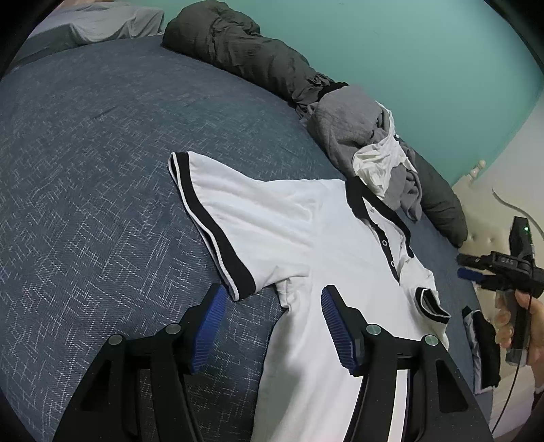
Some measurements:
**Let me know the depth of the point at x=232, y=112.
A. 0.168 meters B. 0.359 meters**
B. 0.359 meters

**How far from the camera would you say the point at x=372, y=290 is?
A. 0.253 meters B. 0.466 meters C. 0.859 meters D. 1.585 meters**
A. 0.253 meters

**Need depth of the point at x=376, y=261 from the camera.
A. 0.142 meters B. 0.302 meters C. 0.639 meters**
B. 0.302 meters

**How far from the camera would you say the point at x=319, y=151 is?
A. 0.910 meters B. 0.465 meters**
B. 0.465 meters

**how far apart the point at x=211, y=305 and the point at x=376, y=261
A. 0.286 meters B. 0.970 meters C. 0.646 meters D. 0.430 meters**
A. 0.286 meters

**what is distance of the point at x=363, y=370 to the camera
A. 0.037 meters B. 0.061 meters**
B. 0.061 meters

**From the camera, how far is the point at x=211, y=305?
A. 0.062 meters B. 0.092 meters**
B. 0.092 meters

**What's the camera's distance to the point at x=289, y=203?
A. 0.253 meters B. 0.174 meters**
A. 0.253 meters

